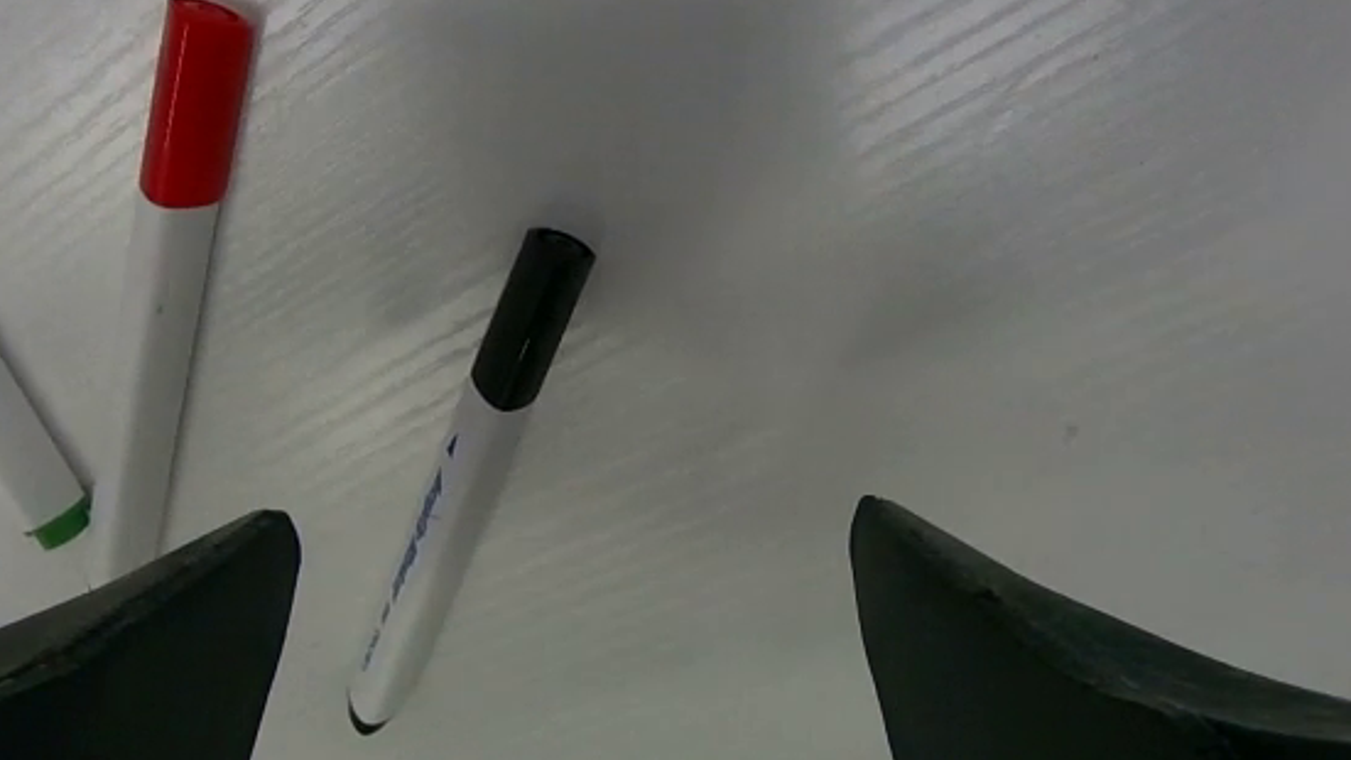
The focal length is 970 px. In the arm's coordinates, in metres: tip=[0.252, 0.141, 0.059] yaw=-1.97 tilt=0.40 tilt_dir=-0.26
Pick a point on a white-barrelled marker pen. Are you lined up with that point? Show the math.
White-barrelled marker pen: at (555, 263)
Where the gripper would land: (589, 417)
Gap right in the image ~ -0.003 m
Gap up in the image ~ 0.033 m
Image right, in the arm's axes = (cos(yaw), sin(yaw)) = (cos(-1.97), sin(-1.97)) = (-0.389, -0.921)
Image up, in the arm's axes = (-sin(yaw), cos(yaw)) = (0.921, -0.389)
Move = gap right * image right + gap up * image up = -0.003 * (-0.389, -0.921) + 0.033 * (0.921, -0.389) = (0.032, -0.010) m
Target = tip + move = (0.252, 0.141) + (0.032, -0.010) = (0.284, 0.131) m
Length of the move = sqrt(0.032**2 + (-0.010)**2) = 0.034 m
Lined up (within 0.02 m)? 0.034 >= 0.02, so no
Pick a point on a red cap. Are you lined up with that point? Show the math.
Red cap: at (204, 47)
Where the gripper would land: (589, 417)
Gap right in the image ~ -0.054 m
Gap up in the image ~ 0.067 m
Image right, in the arm's axes = (cos(yaw), sin(yaw)) = (cos(-1.97), sin(-1.97)) = (-0.389, -0.921)
Image up, in the arm's axes = (-sin(yaw), cos(yaw)) = (0.921, -0.389)
Move = gap right * image right + gap up * image up = -0.054 * (-0.389, -0.921) + 0.067 * (0.921, -0.389) = (0.083, 0.024) m
Target = tip + move = (0.252, 0.141) + (0.083, 0.024) = (0.335, 0.165) m
Length of the move = sqrt(0.083**2 + 0.024**2) = 0.086 m
Lined up (within 0.02 m)? 0.086 >= 0.02, so no
